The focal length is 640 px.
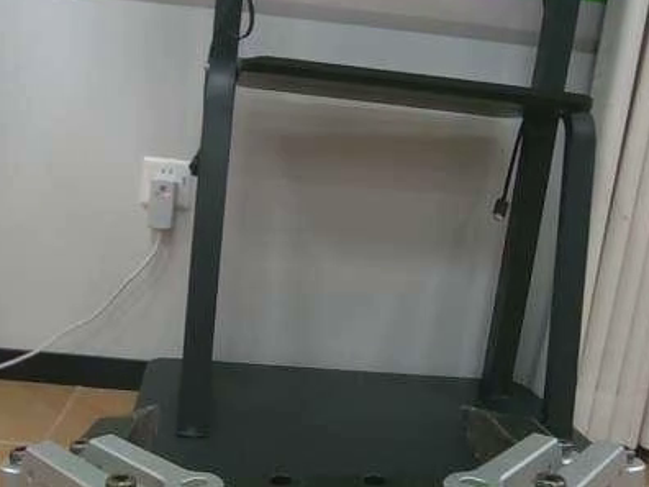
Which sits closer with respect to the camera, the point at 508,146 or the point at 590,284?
the point at 590,284

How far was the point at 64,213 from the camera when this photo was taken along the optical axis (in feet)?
3.663

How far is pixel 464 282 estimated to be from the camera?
4.011ft

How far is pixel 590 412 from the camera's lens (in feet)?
3.657

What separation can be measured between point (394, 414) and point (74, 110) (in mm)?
742

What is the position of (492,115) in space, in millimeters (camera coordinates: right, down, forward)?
(278, -213, 1103)

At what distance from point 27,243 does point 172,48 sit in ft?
1.416

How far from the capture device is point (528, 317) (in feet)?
3.973

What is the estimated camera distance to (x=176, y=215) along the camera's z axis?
44.55 inches

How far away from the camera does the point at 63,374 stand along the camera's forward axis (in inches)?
45.47

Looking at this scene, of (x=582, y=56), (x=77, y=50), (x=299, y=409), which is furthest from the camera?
(x=582, y=56)

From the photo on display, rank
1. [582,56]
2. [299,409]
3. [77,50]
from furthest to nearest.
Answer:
[582,56], [77,50], [299,409]

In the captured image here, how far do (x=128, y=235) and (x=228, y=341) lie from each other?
268 millimetres

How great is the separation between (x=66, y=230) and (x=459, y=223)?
71.4 cm

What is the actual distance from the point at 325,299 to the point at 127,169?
0.427 meters

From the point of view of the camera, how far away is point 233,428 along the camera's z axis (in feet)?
2.920

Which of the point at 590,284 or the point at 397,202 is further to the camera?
the point at 397,202

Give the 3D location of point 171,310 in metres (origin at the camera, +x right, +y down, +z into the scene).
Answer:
(-0.284, 0.125, 1.165)

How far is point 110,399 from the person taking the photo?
1130 millimetres

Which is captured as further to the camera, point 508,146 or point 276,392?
point 508,146

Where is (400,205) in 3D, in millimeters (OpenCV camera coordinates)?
(136, -67, 1185)

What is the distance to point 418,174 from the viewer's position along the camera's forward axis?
1.179 metres

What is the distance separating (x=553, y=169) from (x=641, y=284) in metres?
0.248
